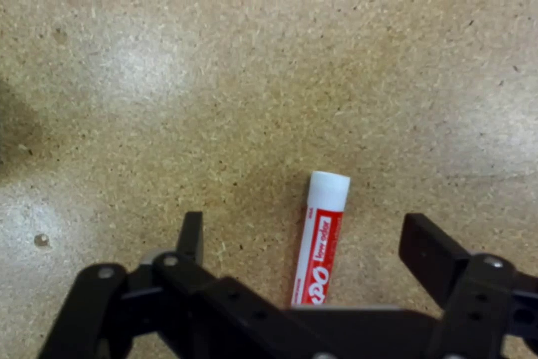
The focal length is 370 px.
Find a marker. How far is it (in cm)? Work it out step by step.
Position in the image: (328, 183)
Endpoints: (301, 237), (336, 243)
Size in pixels = sqrt((336 - 301)^2 + (243 - 237)^2) = 36 px
Physical size: about 1.6 cm
Distance from the camera = focal length * physical size / size in pixels = 370 * 1.6 / 36 = 16.4 cm
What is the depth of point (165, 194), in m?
0.182
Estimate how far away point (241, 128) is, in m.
0.178
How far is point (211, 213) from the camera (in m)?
0.183
